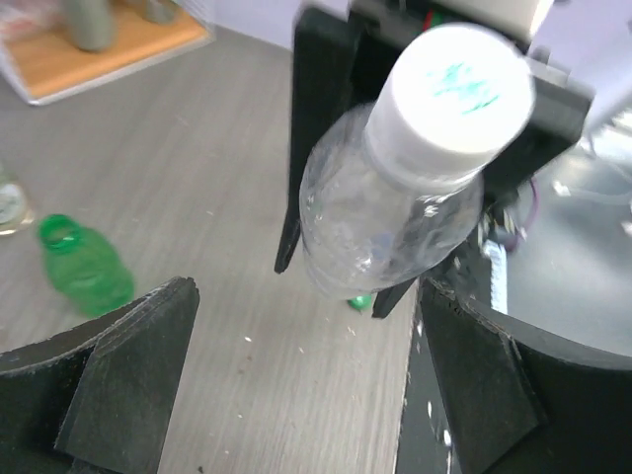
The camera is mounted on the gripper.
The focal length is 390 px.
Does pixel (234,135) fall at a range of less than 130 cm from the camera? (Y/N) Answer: Y
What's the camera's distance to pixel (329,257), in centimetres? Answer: The camera is 14.4 cm from pixel (329,257).
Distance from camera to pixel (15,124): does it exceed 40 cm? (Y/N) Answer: Y
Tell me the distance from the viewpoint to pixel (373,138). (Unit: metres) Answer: That's 0.091 m.
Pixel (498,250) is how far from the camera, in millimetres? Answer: 568 mm.
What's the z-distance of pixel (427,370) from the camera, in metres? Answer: Roughly 0.460 m from the viewpoint.
